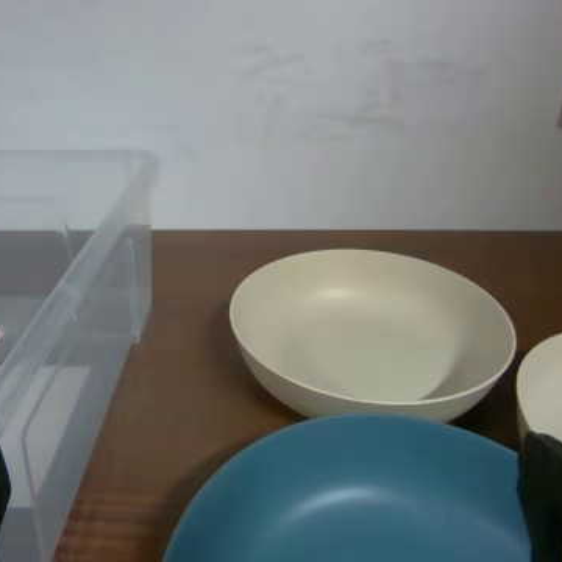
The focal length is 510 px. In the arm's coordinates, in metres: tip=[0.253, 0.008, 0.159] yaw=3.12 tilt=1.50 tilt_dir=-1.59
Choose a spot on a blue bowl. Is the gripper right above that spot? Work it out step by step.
Blue bowl: pixel (364, 492)
Spot straight below the gripper: below the picture
Gap right in the picture ≈ 0.061 m
Gap up in the picture ≈ 0.121 m
Picture right, in the arm's axes = (cos(yaw), sin(yaw)) = (cos(3.12), sin(3.12)) = (-1.000, 0.022)
Picture up, in the arm's axes = (-sin(yaw), cos(yaw)) = (-0.022, -1.000)
Move = gap right × picture right + gap up × picture up = 0.061 × (-1.000, 0.022) + 0.121 × (-0.022, -1.000) = (-0.064, -0.120) m
New position = tip + move = (0.253, 0.008) + (-0.064, -0.120) = (0.189, -0.112) m
Length of the move = √((-0.064)² + (-0.120)²) = 0.136 m
Lined up (within 0.02 m)? 0.136 ≥ 0.02, so no
